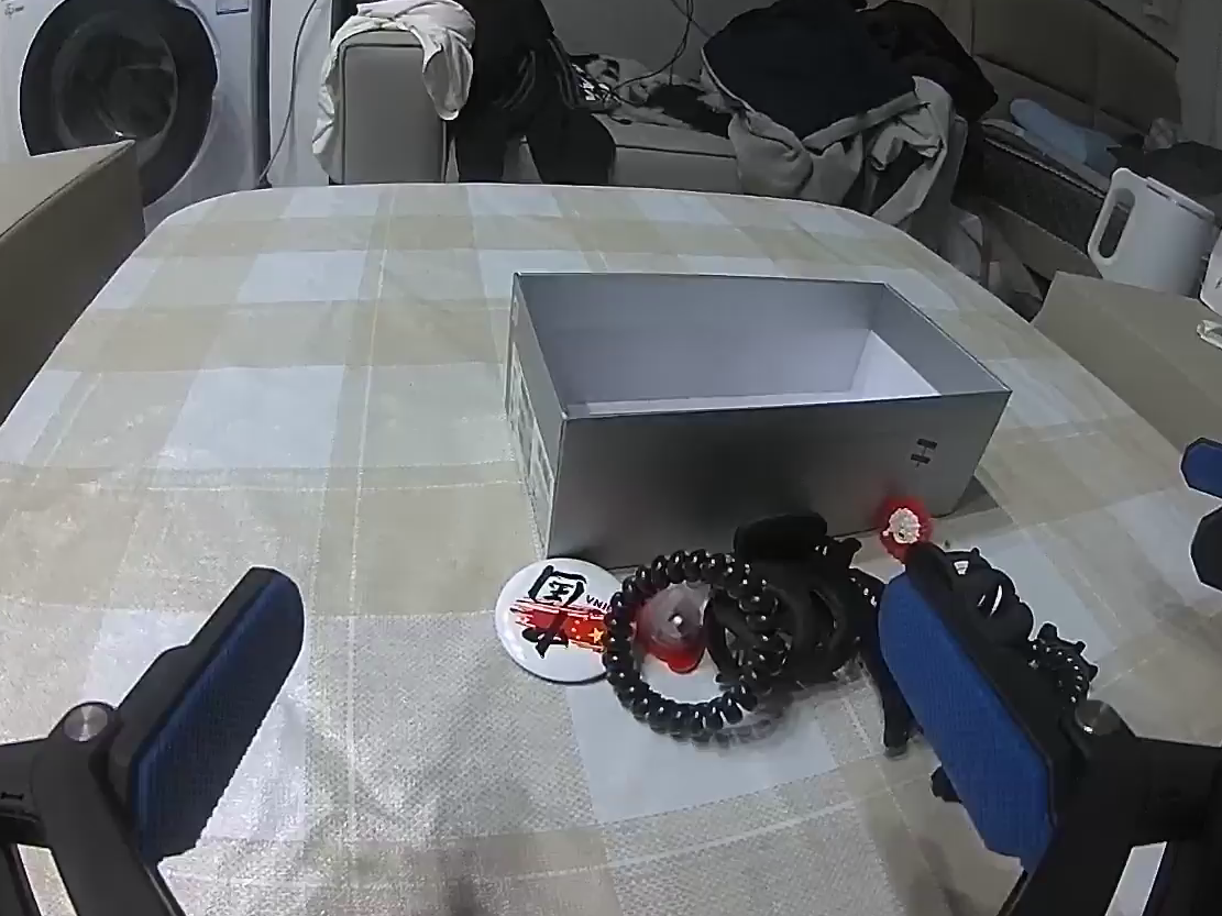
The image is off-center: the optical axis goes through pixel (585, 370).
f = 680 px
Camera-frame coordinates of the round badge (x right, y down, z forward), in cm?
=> (-0.9, 7.1, 19.5)
